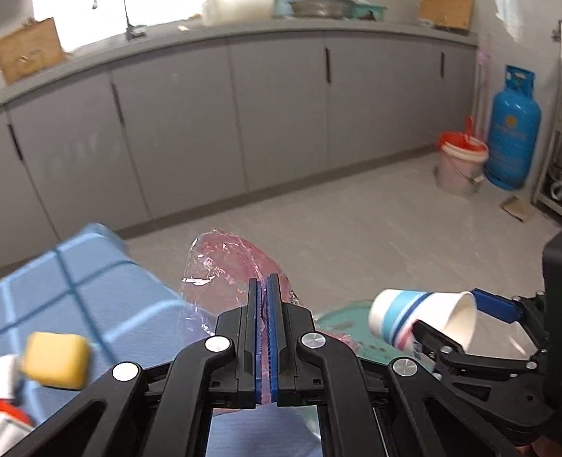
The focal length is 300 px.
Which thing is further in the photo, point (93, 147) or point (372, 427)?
point (93, 147)

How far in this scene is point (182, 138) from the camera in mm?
1005

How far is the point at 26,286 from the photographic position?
0.29 m

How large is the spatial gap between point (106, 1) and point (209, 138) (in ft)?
3.23

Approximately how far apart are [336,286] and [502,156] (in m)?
1.18

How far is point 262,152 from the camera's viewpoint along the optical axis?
1.18 meters

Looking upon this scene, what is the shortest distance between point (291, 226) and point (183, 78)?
69.2cm

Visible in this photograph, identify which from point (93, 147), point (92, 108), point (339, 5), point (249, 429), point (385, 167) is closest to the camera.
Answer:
point (249, 429)

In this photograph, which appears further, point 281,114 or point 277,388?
point 281,114

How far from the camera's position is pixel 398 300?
0.802 feet

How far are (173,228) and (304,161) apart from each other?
25.14 inches

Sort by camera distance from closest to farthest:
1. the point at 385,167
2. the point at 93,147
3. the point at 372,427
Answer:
the point at 372,427 → the point at 93,147 → the point at 385,167

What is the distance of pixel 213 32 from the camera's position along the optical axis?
0.82 meters

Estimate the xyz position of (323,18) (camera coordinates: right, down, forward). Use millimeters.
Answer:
(198, -877, 1011)

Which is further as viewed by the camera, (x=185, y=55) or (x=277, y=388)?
(x=185, y=55)

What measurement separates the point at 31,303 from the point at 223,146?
3.041 feet

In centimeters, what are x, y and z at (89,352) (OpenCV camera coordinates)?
(-17.5, 12.0, 21.7)

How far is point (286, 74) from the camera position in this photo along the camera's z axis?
102.8 cm

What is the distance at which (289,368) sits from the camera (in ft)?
0.24

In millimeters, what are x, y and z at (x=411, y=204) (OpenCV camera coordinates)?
(595, -103, 1256)

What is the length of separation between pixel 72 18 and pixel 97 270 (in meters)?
1.48

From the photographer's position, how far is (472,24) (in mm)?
1258

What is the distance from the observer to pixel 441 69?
131.5 cm
